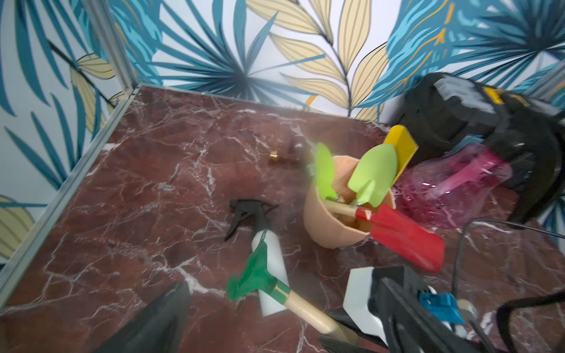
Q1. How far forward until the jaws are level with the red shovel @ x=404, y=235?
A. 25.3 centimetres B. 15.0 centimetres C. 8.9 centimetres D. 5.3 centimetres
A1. B

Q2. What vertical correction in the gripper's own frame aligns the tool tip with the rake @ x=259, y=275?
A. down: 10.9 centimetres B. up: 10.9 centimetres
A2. A

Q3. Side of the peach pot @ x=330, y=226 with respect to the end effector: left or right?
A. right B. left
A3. A

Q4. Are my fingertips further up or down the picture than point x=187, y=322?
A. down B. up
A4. B

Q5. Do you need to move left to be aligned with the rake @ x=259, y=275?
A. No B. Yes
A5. B

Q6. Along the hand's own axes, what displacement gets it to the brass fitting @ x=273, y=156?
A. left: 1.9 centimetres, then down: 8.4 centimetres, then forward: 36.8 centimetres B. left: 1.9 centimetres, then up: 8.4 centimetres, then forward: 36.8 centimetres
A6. A

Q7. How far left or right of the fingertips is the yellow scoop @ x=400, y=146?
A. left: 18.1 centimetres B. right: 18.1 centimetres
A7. B

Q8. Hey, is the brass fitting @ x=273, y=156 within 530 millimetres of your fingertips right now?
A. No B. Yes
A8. B

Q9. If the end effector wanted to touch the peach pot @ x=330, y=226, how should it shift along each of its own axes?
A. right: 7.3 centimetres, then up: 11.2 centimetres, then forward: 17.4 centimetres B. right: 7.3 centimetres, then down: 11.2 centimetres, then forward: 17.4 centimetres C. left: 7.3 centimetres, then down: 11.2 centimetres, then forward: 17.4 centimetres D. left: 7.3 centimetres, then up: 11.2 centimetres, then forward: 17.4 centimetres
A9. B

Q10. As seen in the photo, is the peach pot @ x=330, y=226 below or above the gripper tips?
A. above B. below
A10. A

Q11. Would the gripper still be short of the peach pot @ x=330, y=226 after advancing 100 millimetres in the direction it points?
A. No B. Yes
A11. B

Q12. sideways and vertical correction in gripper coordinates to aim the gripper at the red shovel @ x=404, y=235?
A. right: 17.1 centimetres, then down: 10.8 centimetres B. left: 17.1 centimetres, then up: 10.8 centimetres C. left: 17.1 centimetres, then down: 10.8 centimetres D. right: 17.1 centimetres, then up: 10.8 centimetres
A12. A

